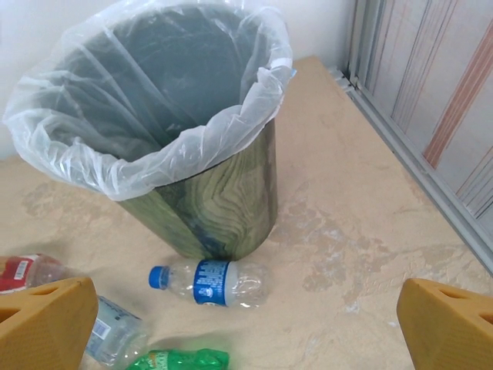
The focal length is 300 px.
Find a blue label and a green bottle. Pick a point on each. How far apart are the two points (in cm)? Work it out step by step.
Blue label: at (209, 280), depth ≈ 37.1 cm
Green bottle: at (173, 358), depth ≈ 35.0 cm
Offset in the image plane ≈ 9.3 cm
Depth offset = 37.1 - 35.0 = 2.1 cm
Total distance = √(offset in the image plane² + depth offset²) = √(9.3² + 2.1²) = 9.5 cm
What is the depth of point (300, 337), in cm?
37.0
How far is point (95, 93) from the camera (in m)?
0.342
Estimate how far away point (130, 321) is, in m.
0.370
